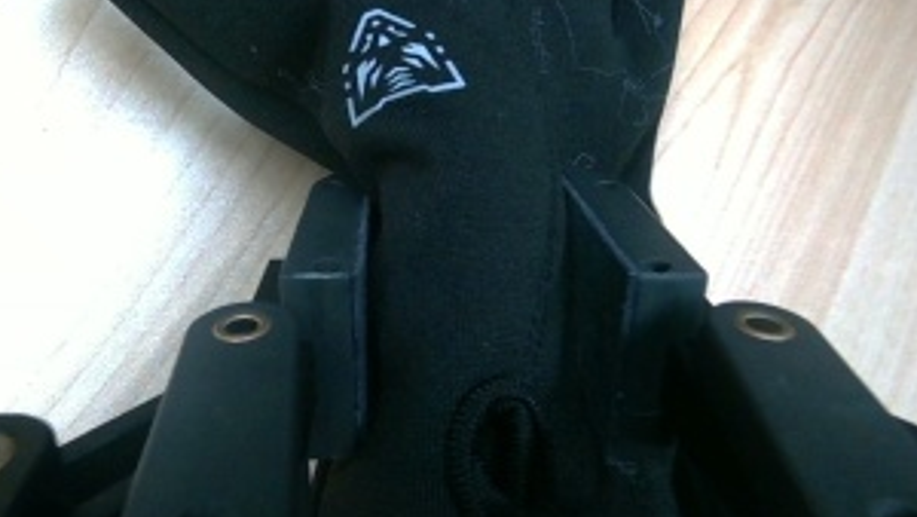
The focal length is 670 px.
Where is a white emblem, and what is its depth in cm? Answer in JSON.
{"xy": [405, 68], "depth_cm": 9.0}
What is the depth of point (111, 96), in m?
0.118
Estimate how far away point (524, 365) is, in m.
0.081
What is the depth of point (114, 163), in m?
0.114
